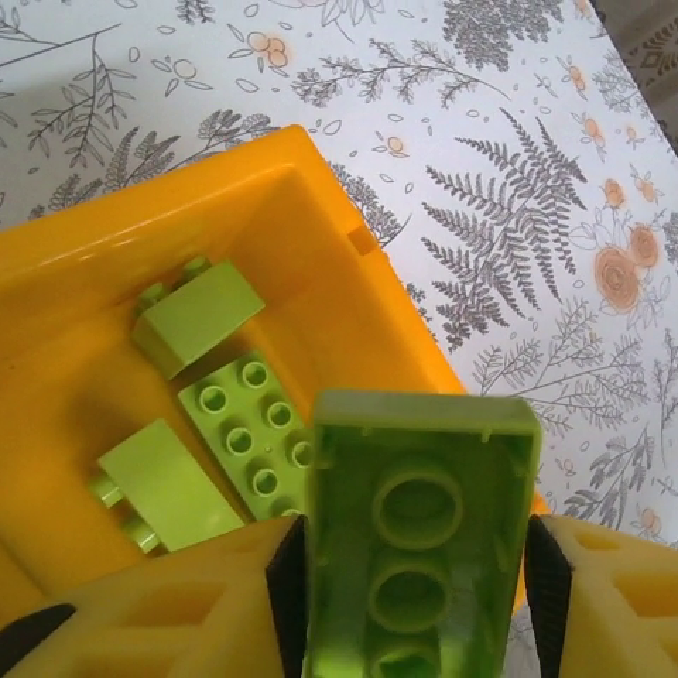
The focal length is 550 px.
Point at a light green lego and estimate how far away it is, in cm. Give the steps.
Location: (151, 472)
Edges: (124, 527), (200, 468)
Span in pixels = sqrt((200 - 124)^2 + (527 - 468)^2) = 96 px
Physical span ≈ 2.7 cm
Depth = focal length * physical span / span in pixels = 550 * 2.7 / 96 = 15.5 cm
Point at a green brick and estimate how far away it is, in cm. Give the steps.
Location: (421, 480)
Edges: (312, 533), (523, 542)
Span in pixels = sqrt((523 - 312)^2 + (542 - 533)^2) = 211 px
Physical span ≈ 3.1 cm
Depth = focal length * physical span / span in pixels = 550 * 3.1 / 211 = 8.1 cm
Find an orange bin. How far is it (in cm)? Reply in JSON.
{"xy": [54, 384], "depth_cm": 16.5}
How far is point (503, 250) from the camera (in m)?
0.284
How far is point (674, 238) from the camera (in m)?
0.375
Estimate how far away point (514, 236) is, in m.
0.290
